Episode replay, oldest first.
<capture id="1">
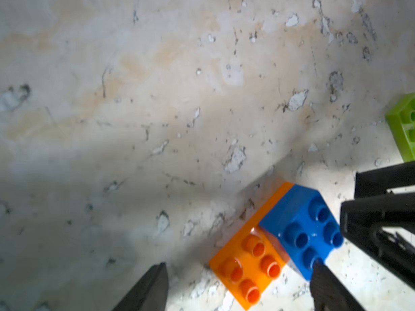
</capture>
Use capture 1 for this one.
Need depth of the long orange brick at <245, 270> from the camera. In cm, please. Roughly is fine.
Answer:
12cm.
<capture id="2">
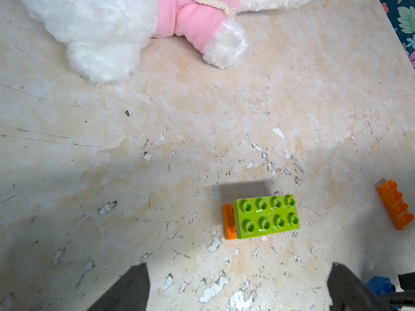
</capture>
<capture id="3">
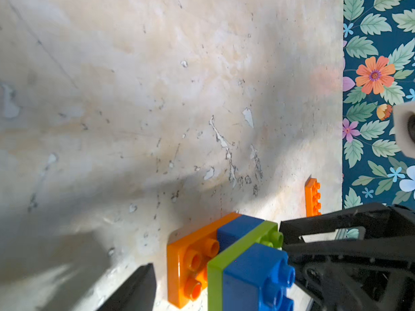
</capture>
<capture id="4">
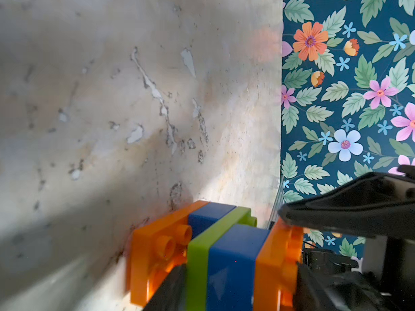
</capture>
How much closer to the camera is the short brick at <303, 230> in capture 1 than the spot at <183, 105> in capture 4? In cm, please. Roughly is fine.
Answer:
4cm.
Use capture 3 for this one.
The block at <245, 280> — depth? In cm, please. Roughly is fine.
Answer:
10cm.
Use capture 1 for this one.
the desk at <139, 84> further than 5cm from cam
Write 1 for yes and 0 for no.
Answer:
1
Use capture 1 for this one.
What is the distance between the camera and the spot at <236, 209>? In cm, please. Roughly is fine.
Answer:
13cm.
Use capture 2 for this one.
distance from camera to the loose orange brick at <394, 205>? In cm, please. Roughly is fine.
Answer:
30cm.
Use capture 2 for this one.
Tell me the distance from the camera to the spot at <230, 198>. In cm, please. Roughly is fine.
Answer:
24cm.
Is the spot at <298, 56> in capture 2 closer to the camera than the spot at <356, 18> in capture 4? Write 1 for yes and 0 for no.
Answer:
1
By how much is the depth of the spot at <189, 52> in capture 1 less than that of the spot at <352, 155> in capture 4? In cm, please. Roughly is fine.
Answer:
49cm.
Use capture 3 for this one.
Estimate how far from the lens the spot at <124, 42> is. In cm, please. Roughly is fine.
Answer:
11cm.
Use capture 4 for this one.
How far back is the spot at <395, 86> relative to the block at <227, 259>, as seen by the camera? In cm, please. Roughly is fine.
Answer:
42cm.
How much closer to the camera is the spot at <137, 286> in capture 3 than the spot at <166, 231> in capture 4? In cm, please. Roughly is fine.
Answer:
3cm.
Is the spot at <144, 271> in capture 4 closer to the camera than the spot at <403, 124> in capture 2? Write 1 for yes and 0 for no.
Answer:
1
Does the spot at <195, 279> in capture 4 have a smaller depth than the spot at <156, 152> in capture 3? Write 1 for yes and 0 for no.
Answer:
1
